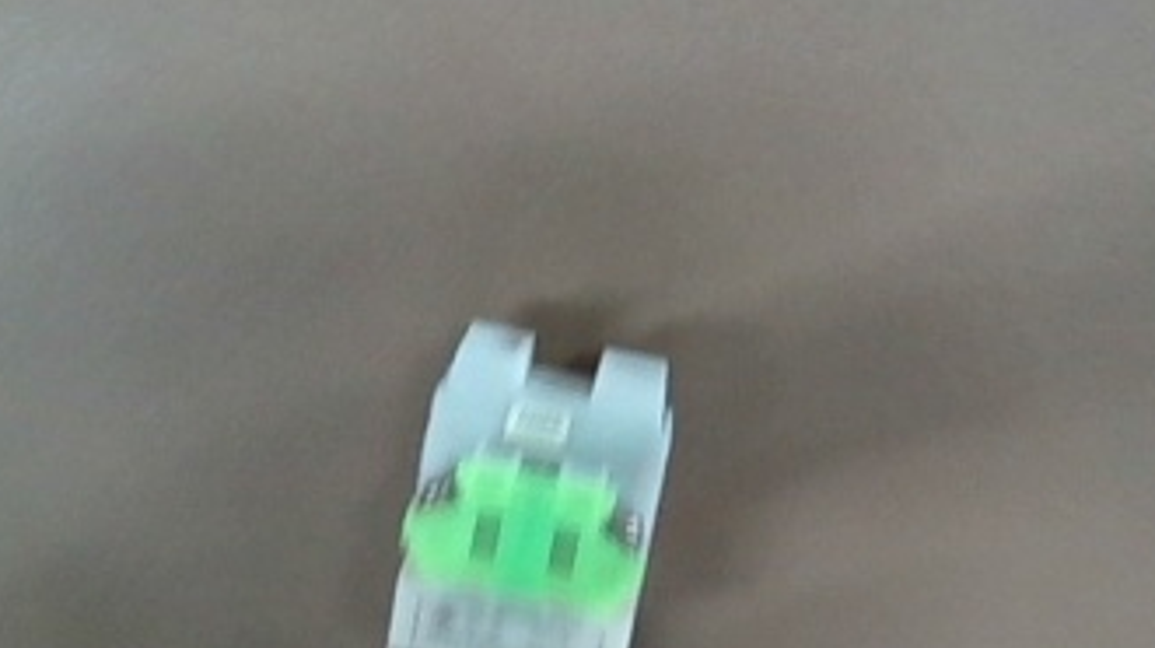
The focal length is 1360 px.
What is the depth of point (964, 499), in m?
0.226
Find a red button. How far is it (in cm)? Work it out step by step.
Location: (519, 548)
Edge pixels: (400, 564), (640, 615)
Span in pixels = sqrt((640 - 400)**2 + (615 - 564)**2) = 245 px
True span ~ 3.8 cm
Distance from the camera = focal length * true span / span in pixels = 1360 * 3.8 / 245 = 21.1 cm
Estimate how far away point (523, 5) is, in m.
0.209
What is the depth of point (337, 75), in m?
0.213
